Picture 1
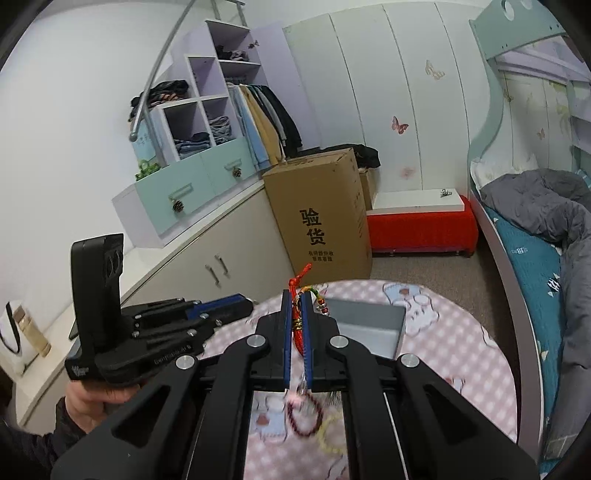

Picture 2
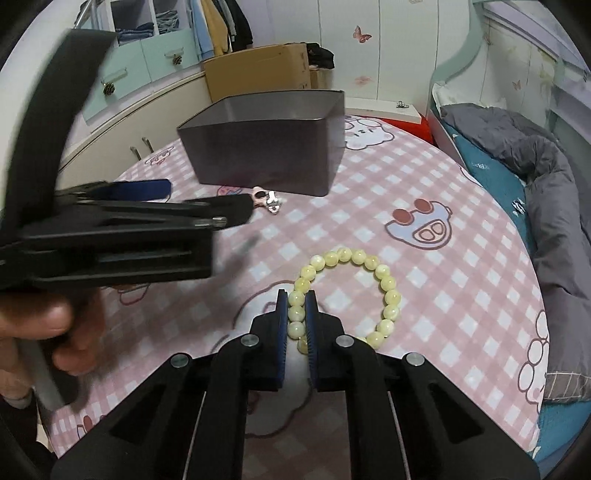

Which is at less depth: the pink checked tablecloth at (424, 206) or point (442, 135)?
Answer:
the pink checked tablecloth at (424, 206)
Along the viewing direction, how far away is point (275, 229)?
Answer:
16.9 cm
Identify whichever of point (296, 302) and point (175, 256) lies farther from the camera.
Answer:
point (296, 302)
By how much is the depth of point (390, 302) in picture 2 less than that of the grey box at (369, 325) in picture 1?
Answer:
22.3 cm
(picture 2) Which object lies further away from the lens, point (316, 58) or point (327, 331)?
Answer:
point (316, 58)
